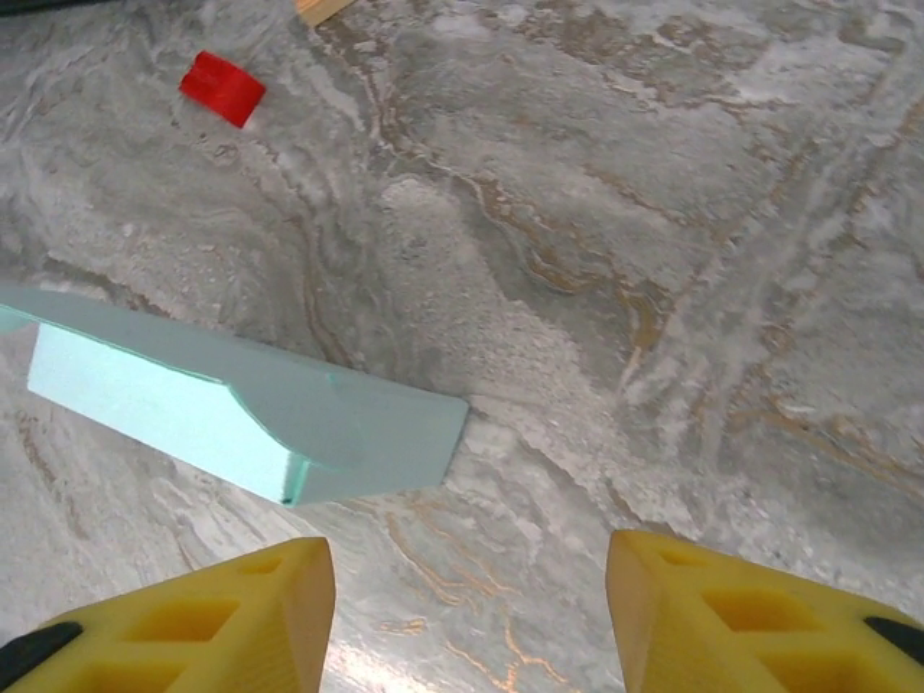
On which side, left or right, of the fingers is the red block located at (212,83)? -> left
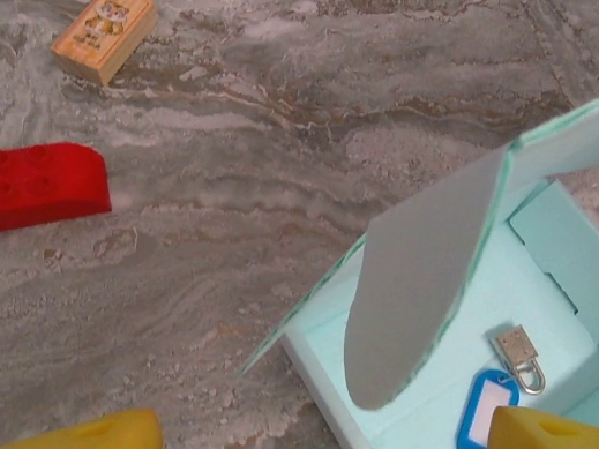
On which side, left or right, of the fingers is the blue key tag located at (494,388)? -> right
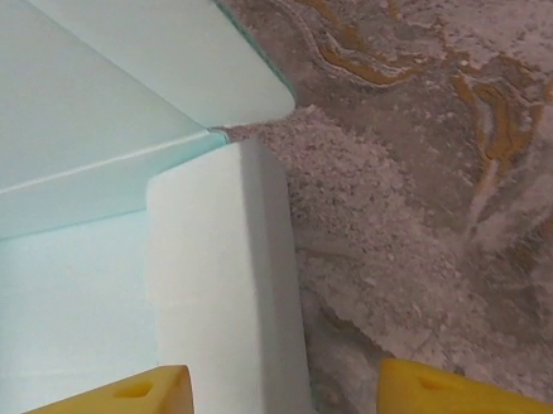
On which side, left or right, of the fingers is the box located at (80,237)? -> left
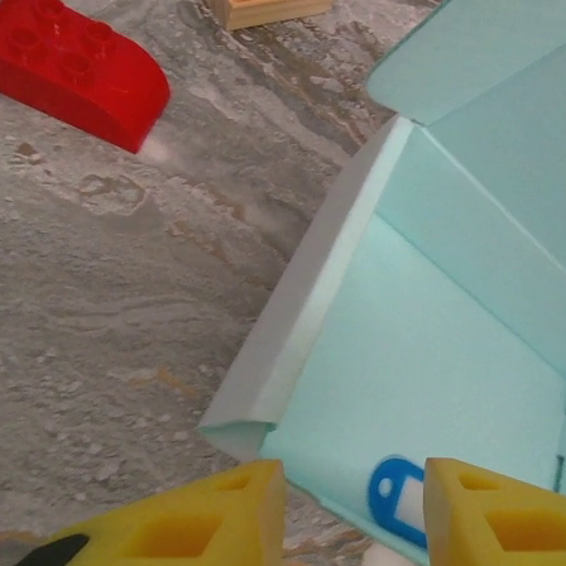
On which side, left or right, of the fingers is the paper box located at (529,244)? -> right
